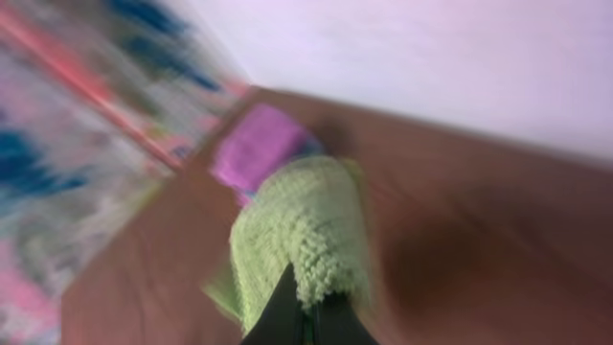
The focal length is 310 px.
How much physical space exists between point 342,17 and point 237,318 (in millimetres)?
486

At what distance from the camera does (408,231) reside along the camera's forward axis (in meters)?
0.414

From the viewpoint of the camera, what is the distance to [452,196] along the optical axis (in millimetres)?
408

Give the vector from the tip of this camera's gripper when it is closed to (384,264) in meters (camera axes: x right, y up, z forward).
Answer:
(0.106, -0.088, 0.311)

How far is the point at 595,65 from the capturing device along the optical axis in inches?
11.84

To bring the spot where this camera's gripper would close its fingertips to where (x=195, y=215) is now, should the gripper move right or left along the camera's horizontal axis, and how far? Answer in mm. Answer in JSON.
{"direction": "left", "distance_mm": 247}

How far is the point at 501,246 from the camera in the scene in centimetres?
34.4

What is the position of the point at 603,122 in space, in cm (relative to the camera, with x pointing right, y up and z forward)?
(32.7, 5.3, 33.6)

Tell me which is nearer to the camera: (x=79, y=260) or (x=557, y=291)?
(x=557, y=291)

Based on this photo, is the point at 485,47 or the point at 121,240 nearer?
the point at 485,47

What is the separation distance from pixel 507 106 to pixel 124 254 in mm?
863

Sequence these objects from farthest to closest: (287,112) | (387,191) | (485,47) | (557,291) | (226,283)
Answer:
(287,112) > (226,283) > (387,191) > (485,47) > (557,291)

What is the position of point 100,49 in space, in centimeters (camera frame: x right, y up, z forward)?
(-55.4, 33.1, 83.7)

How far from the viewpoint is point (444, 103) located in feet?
1.561

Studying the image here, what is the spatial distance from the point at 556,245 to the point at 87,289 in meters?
0.960

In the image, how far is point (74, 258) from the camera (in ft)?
3.493

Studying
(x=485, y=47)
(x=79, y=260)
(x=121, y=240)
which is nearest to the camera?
(x=485, y=47)

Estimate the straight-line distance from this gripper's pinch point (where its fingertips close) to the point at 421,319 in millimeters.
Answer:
312

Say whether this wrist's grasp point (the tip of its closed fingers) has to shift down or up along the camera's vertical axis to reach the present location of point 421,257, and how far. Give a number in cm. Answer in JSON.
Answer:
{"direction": "down", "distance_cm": 7.2}

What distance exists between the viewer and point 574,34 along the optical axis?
29.3 centimetres

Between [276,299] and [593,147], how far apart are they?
17.81 inches

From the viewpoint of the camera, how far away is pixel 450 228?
387mm

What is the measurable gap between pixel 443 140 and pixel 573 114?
15.1 centimetres

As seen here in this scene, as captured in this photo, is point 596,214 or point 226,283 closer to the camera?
point 596,214

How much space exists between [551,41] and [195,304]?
0.621 meters

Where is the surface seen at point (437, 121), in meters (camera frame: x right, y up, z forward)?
(0.216, 0.081, 0.500)

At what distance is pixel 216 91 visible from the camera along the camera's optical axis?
99.6 cm
